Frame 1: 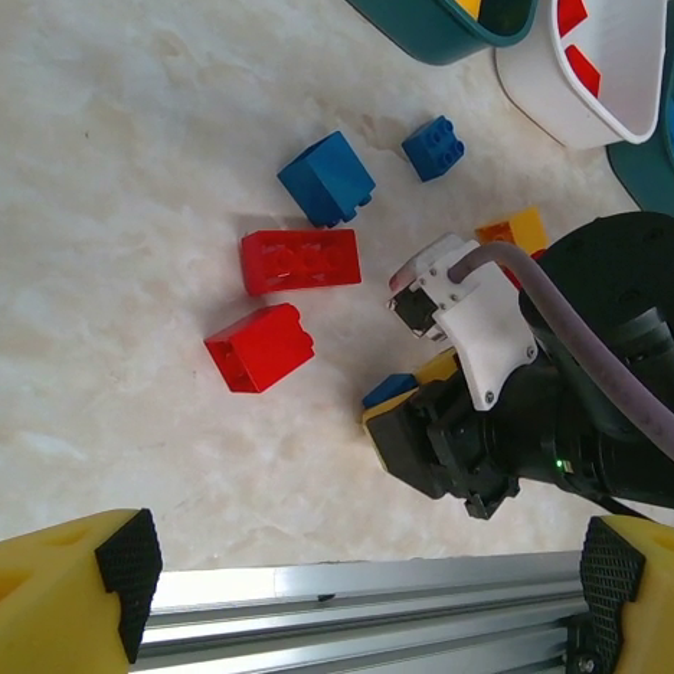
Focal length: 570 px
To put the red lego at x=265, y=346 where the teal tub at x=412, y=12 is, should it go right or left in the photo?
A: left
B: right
B
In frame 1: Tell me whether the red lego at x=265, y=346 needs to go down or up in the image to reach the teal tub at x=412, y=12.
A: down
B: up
B
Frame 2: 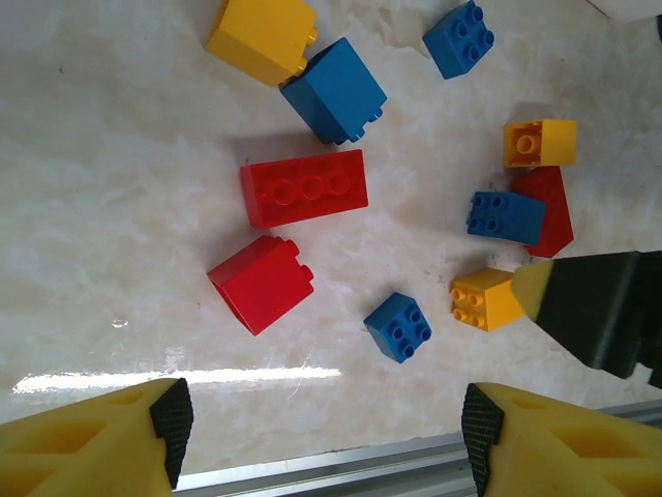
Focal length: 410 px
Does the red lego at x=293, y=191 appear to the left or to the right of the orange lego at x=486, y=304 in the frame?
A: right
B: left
B
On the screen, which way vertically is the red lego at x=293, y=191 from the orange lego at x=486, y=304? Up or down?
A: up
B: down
A
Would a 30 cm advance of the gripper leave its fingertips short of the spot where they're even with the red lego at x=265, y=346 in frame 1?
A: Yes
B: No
B
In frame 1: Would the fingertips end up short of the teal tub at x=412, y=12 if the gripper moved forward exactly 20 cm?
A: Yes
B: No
A
